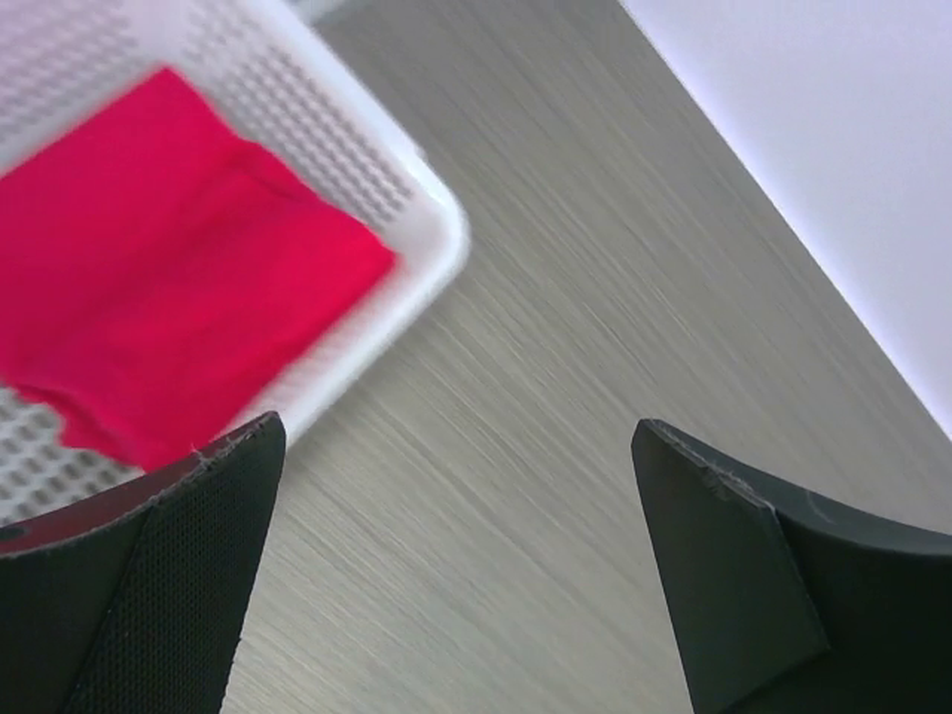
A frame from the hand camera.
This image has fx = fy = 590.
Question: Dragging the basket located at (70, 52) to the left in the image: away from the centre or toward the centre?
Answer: away from the centre

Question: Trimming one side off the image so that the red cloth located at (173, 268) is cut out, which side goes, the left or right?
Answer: left

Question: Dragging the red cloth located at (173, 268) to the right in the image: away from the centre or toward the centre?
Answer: toward the centre

